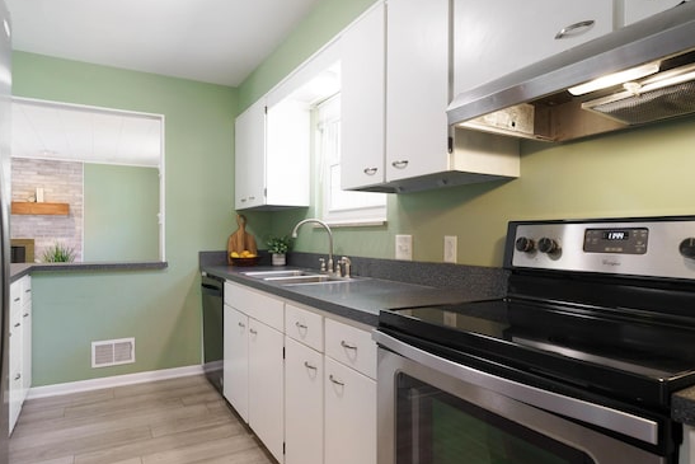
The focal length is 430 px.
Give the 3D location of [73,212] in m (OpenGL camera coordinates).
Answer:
(-4.43, 0.30, -6.86)

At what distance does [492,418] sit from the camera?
892 mm

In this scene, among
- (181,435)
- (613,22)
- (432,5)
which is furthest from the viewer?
(181,435)

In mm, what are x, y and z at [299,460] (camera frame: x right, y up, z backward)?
(-204, -960, -1778)

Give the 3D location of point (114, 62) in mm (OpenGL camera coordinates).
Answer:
(-1752, 1269, -3236)

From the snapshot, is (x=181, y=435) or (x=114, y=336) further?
(x=114, y=336)

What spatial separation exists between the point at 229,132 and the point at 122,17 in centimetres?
126

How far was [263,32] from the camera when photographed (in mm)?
2839

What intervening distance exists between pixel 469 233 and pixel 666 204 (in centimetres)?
69

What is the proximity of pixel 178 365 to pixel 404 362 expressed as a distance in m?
2.90

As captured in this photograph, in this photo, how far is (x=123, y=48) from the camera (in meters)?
3.02

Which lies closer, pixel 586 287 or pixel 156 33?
pixel 586 287

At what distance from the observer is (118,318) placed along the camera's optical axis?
3284mm

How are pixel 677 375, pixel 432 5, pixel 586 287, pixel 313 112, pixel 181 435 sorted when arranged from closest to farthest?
pixel 677 375, pixel 586 287, pixel 432 5, pixel 181 435, pixel 313 112

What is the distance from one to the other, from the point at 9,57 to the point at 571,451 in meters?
1.83

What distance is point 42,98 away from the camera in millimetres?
3057

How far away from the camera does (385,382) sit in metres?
1.22

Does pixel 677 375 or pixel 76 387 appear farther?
pixel 76 387

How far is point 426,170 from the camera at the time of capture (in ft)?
4.98

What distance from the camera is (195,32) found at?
280 cm

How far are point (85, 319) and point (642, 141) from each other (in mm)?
3519

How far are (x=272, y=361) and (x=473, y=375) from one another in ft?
4.41

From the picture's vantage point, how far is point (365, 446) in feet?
4.41
